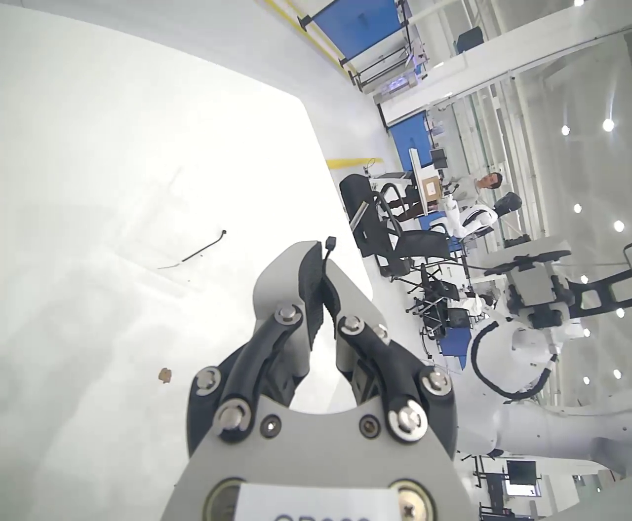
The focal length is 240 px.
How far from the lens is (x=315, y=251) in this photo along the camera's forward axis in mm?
116

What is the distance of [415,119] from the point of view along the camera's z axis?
4777 mm

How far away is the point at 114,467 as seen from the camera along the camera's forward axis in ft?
0.53

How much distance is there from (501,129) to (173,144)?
20.093 feet

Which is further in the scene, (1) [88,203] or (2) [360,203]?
(2) [360,203]

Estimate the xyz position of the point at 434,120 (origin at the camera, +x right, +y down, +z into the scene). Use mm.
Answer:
(2347, -2934, 4807)

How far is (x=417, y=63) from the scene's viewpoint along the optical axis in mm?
3956

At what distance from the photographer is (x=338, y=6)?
2.45 m

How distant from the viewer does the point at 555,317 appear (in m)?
0.18

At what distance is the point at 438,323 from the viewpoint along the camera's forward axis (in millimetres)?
3567

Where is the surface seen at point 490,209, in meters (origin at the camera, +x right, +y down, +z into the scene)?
(1.620, -0.487, 2.223)

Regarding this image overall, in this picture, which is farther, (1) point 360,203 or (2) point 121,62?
(1) point 360,203

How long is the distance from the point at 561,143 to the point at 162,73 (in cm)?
596.0

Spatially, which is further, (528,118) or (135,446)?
(528,118)

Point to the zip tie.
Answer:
(329, 245)

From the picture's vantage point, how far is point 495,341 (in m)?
0.26

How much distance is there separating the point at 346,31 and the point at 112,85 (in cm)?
387.0

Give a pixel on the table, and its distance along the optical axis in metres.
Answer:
[123, 148], 0.222 metres

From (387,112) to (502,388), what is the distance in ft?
18.45
